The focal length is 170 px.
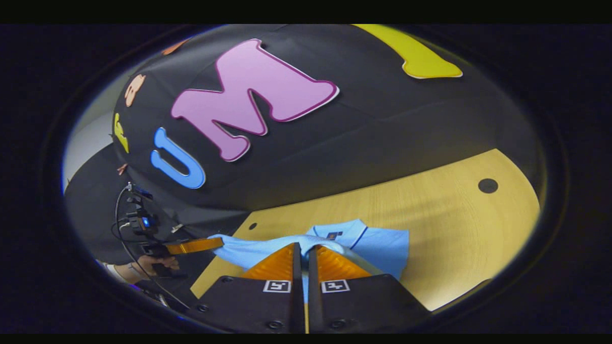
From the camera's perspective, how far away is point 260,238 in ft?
1.96

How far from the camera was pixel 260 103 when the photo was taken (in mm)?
333

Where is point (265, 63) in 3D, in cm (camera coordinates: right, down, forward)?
(-8.1, -25.7, 25.9)

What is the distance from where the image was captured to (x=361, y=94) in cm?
29.2

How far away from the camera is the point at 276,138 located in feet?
1.36

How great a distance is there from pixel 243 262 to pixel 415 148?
0.48 metres

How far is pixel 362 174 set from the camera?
470 millimetres

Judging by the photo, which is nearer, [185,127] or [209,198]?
[185,127]

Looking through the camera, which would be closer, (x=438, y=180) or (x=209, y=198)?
(x=438, y=180)

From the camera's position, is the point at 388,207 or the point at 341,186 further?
the point at 341,186

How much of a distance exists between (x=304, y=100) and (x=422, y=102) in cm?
27.0

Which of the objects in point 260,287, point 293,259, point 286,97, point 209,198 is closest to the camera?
point 260,287

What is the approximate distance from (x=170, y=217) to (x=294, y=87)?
1022mm

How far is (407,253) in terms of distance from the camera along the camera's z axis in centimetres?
23.0

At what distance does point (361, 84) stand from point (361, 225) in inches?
14.44

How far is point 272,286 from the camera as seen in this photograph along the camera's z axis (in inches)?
2.46

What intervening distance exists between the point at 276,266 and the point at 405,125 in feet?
1.30

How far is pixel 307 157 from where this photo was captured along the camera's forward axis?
0.46m

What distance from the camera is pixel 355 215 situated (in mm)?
429

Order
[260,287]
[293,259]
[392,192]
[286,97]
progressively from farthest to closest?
[392,192] > [286,97] > [293,259] > [260,287]

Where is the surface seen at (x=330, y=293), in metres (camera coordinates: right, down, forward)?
(0.013, 0.067, 0.057)

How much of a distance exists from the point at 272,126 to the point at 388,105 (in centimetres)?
28.1

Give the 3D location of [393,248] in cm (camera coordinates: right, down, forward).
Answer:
(18.0, 17.2, 25.9)
